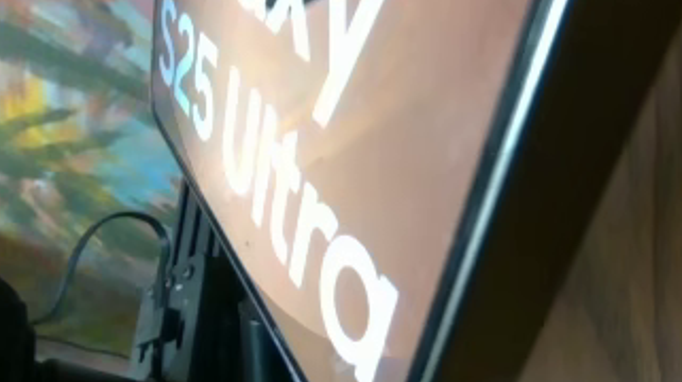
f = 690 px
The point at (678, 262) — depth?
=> 19 cm or so.
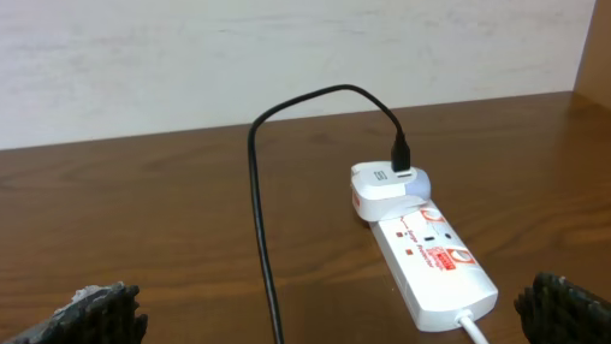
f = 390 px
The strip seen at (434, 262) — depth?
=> 30 cm or so.
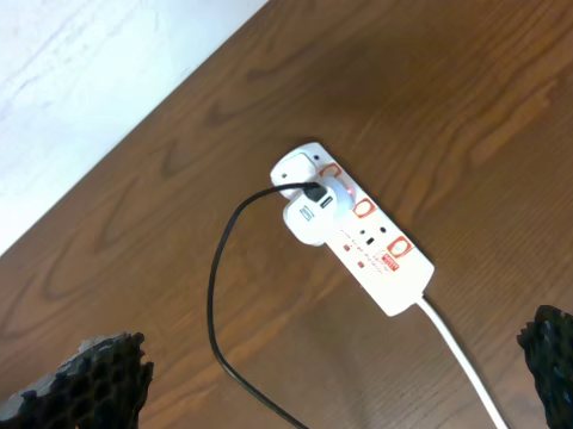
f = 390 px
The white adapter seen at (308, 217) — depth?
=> 38 cm or so.
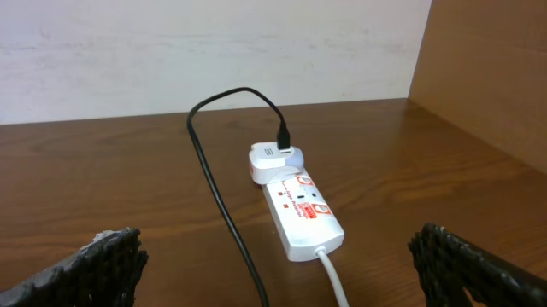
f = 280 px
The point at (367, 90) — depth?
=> 69 cm or so.
